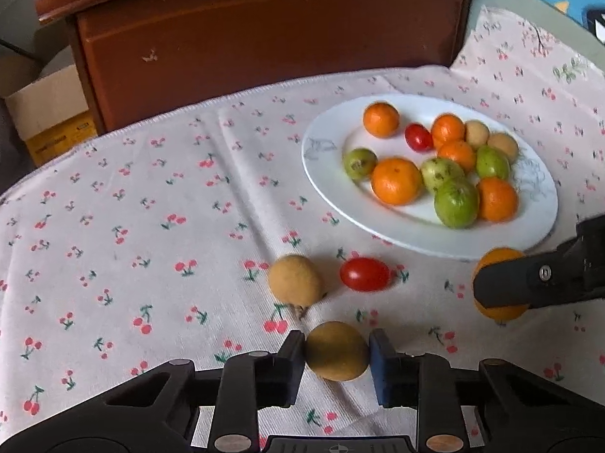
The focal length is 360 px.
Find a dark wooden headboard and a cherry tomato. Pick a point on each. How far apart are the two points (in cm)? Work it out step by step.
Dark wooden headboard: at (261, 28), depth ≈ 29.6 cm
Cherry tomato: at (364, 274), depth ≈ 19.0 cm
Difference across the image ≈ 24.5 cm
Depth difference = 29.6 − 19.0 = 10.6 cm
Distance = √(difference across the image² + depth difference²) = √(24.5² + 10.6²) = 26.7 cm
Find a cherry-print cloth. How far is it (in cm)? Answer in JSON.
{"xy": [122, 226], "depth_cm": 22.3}
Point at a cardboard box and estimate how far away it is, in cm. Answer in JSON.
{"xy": [45, 113], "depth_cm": 32.1}
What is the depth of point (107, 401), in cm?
6.8
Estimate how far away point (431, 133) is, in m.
0.275
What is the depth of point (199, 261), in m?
0.206
